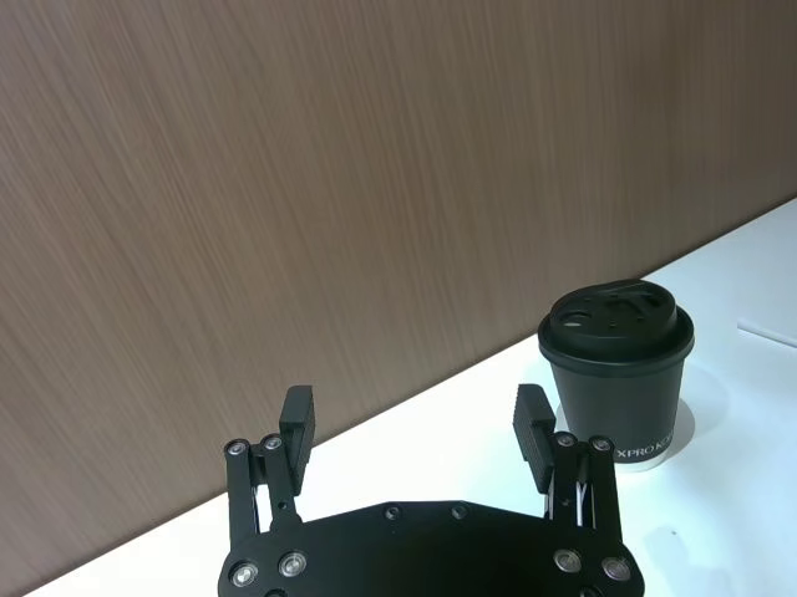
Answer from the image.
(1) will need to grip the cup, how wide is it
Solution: Approx. 78 mm
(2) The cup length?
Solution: Approx. 120 mm
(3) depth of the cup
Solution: Approx. 271 mm
